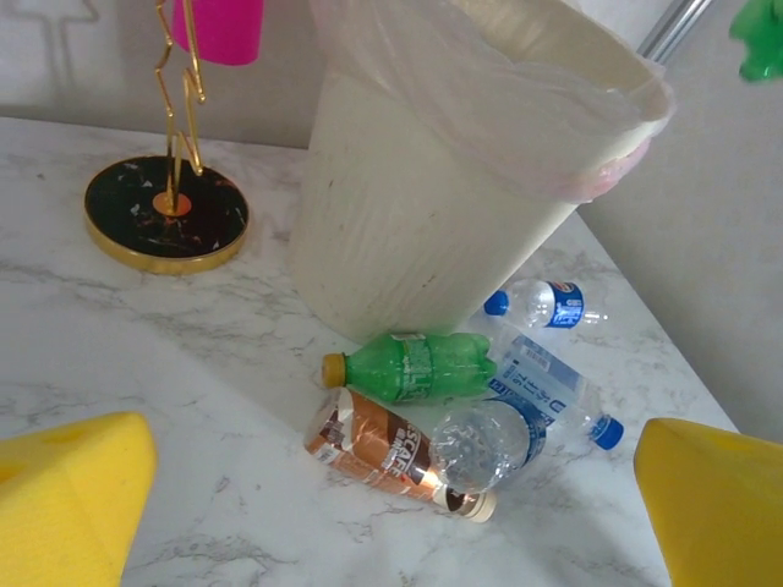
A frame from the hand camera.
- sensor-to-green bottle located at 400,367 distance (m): 0.42
